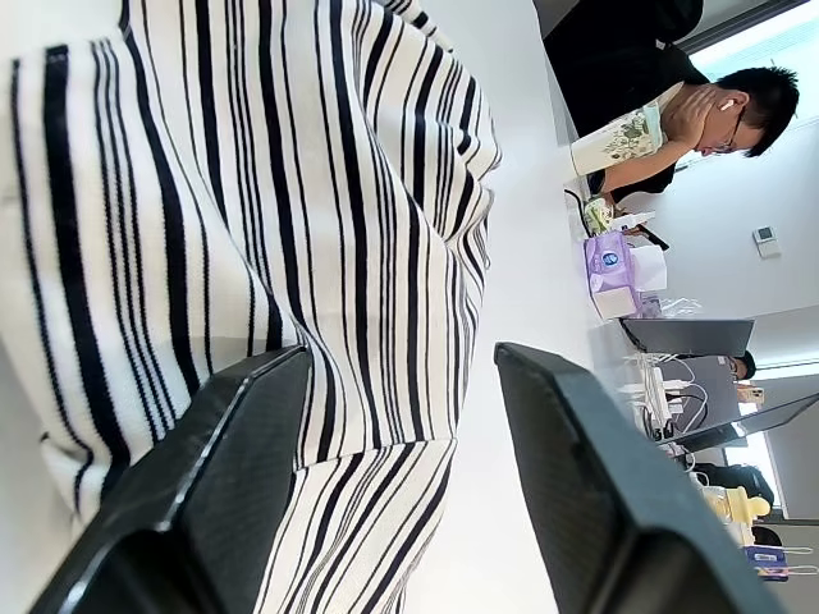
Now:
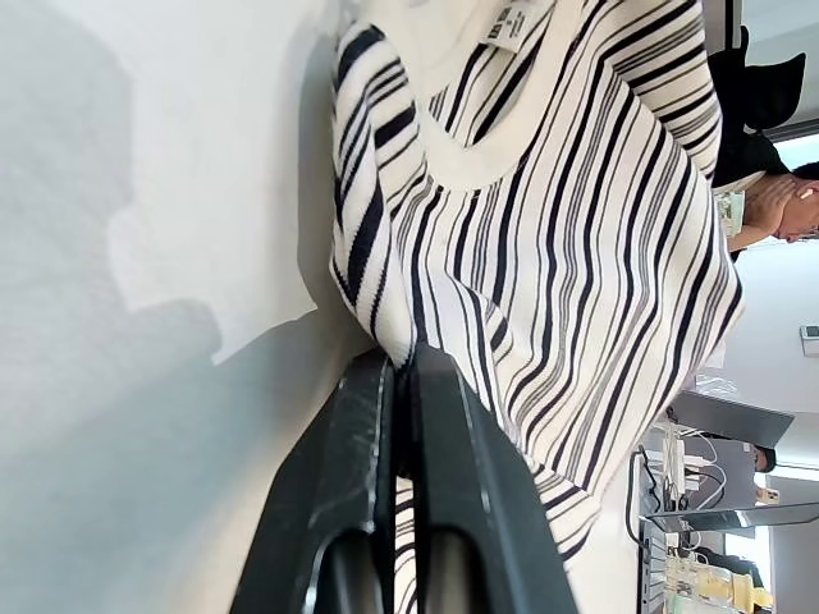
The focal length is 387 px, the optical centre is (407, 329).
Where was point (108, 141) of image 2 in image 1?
out of view
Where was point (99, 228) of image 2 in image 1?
out of view
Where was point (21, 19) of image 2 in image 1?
out of view
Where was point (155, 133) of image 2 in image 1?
out of view
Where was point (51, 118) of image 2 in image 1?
out of view
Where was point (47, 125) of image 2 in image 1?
out of view
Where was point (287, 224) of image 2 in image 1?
out of view
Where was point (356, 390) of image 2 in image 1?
on the gripper
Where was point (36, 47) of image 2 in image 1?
out of view
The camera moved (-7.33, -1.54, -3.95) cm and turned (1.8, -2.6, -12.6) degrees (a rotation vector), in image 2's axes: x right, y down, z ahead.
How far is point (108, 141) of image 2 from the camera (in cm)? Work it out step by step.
Same point in image 1: out of view, so can't triangulate
Depth by eye ~ 6.9 cm
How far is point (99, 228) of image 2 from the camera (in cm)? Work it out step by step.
Same point in image 1: out of view, so can't triangulate
Depth by eye ~ 6.8 cm
